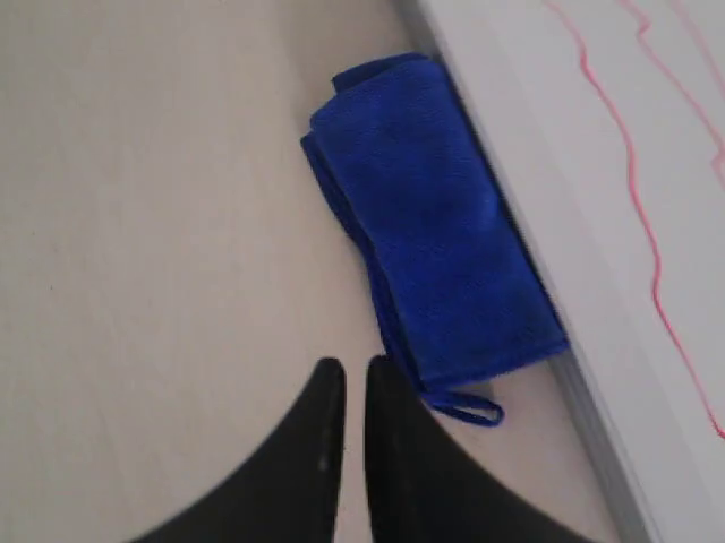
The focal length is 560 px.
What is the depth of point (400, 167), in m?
0.245
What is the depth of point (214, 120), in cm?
29.7
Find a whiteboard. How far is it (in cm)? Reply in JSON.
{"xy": [595, 98], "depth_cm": 28.7}
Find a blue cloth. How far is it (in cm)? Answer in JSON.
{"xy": [465, 311], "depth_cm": 23.3}
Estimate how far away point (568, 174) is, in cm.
27.9
